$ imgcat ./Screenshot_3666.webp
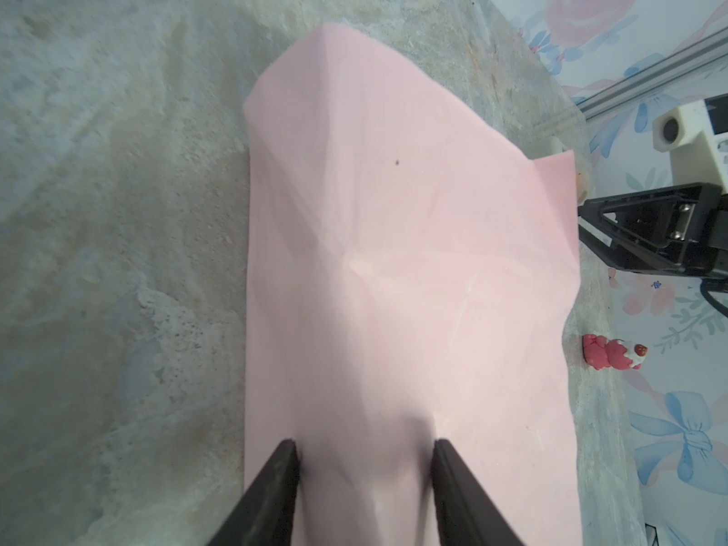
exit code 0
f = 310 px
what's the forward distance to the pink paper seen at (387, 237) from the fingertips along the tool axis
0.018m ahead.
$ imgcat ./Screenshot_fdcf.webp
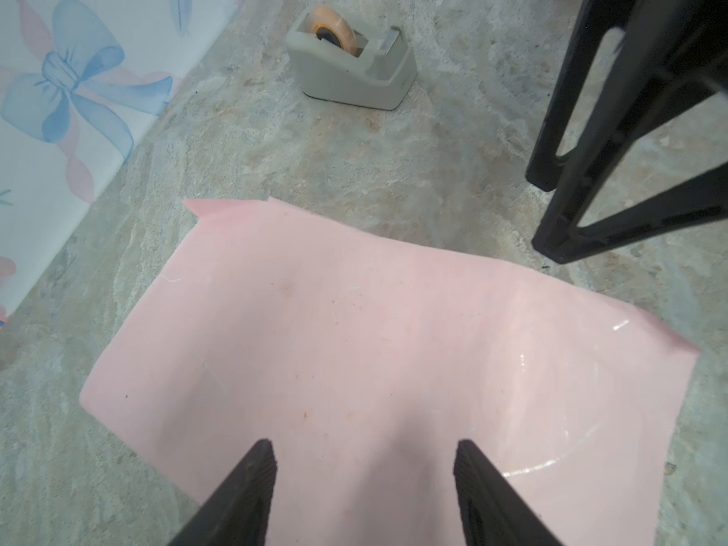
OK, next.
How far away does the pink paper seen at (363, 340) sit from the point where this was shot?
Depth: 0.161m.
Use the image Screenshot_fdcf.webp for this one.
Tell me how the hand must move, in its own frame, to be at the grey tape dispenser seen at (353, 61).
That's 0.008m left, 0.128m up and 0.264m forward.
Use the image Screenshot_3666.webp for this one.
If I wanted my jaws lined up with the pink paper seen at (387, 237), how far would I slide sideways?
About 0.006m right, I think.
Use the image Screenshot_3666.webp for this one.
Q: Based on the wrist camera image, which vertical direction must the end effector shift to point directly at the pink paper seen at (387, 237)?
Up in the wrist-cam view.
